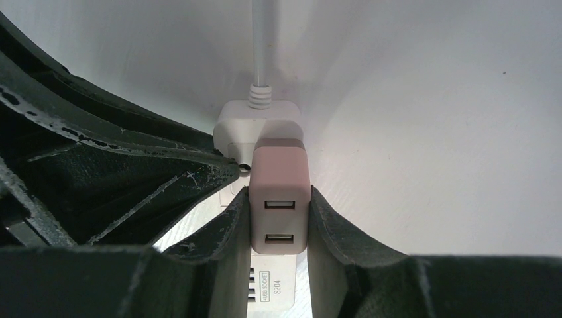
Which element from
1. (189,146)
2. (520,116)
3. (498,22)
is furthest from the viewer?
(520,116)

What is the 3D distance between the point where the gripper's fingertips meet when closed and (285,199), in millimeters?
32

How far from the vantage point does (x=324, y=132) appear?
0.185 meters

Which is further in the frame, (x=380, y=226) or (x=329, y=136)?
(x=380, y=226)

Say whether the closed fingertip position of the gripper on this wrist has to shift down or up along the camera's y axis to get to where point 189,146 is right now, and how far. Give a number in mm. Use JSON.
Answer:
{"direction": "up", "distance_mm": 23}

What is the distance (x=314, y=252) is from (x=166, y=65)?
133 millimetres

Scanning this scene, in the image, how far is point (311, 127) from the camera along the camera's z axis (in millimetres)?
183

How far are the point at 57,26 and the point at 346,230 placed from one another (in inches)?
7.05

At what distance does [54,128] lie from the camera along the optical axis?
7.8 cm

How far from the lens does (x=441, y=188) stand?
8.18 inches

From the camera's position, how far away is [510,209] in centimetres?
21.9

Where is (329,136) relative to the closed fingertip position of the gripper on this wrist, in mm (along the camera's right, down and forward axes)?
(31, -31, 37)

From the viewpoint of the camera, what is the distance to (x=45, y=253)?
3.4 centimetres

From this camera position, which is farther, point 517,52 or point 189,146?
point 517,52

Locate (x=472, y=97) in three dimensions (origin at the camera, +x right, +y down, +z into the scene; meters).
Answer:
(0.118, -0.038, 0.176)

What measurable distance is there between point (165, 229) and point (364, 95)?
5.26 inches

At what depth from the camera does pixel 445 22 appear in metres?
0.155

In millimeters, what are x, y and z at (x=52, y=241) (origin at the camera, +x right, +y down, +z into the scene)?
(-76, 27, 93)

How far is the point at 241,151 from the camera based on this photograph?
15.6 cm

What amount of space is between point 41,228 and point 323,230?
0.291ft

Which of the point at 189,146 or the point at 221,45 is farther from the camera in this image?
the point at 221,45

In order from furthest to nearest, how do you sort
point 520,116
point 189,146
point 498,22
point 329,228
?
point 520,116
point 498,22
point 189,146
point 329,228

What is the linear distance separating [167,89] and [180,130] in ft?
0.130

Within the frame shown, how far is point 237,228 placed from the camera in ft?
0.302

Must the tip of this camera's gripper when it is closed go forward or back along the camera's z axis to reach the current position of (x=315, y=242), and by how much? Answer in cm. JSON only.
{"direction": "back", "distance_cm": 5.9}

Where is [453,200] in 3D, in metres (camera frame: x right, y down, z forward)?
(0.128, 0.031, 0.213)

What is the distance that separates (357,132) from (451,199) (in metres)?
0.096
